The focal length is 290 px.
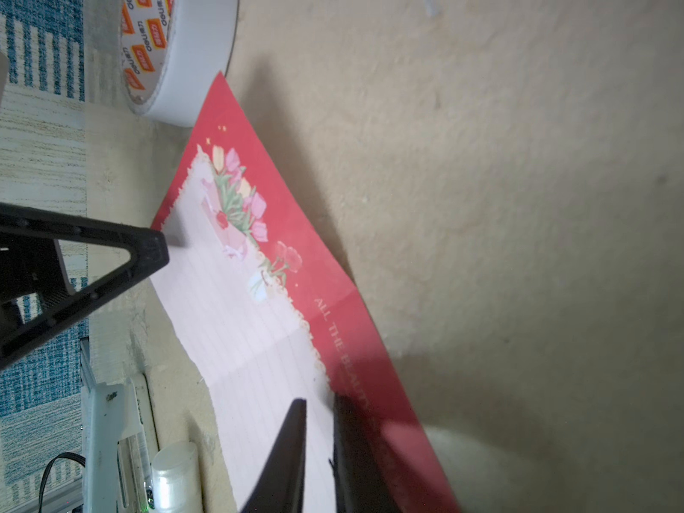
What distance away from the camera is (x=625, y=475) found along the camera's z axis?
5.7 cm

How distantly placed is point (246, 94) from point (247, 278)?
2.95 inches

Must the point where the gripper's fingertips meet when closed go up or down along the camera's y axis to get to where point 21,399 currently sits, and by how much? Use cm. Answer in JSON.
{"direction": "down", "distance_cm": 16.6}

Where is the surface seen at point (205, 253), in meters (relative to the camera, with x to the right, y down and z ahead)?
(-0.066, -0.002, 0.135)

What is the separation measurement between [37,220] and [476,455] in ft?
0.519

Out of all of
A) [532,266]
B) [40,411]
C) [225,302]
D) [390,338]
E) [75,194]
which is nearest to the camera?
[532,266]

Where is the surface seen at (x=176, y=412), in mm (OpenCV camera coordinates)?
(-117, 104, 198)

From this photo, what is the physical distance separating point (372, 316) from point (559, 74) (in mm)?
67

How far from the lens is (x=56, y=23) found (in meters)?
0.345

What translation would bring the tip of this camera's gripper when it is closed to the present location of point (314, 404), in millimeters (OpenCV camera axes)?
(-2, 1, 11)

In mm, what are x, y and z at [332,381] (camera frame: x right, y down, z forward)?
(-4, 40, 99)

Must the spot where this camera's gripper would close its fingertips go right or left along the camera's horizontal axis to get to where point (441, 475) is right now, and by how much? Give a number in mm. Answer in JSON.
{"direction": "right", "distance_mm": 34}

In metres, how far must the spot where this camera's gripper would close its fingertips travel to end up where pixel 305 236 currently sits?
0.056

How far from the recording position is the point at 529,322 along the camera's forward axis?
0.064 metres

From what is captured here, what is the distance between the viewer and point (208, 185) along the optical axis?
0.396ft

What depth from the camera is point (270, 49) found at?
0.110m

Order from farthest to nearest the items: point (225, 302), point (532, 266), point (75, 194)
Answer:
point (75, 194), point (225, 302), point (532, 266)

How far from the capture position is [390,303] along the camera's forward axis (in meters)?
0.085

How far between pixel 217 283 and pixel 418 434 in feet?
0.333

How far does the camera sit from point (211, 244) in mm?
130

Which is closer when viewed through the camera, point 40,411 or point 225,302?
point 225,302

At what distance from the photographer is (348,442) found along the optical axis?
7.4cm

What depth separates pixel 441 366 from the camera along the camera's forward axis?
0.253 ft

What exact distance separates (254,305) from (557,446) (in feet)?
0.330

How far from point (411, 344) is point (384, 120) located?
2.31 inches

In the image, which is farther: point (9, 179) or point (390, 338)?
point (9, 179)

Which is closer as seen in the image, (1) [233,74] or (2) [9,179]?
(1) [233,74]
